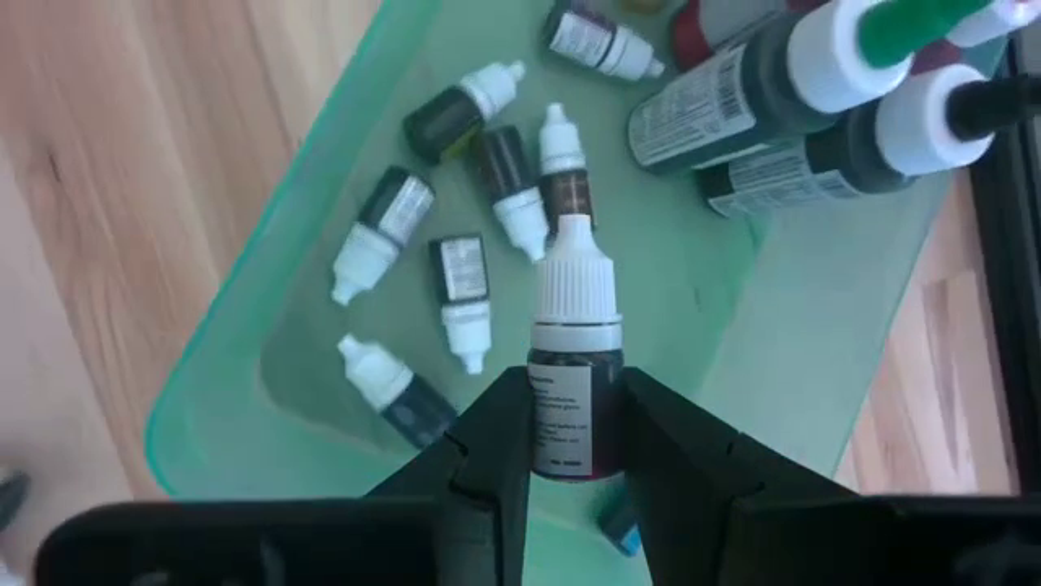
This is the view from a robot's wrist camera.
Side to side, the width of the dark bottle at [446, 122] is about 1.6cm.
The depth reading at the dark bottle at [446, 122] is 17.7cm.
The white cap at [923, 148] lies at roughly 14.3cm from the camera.
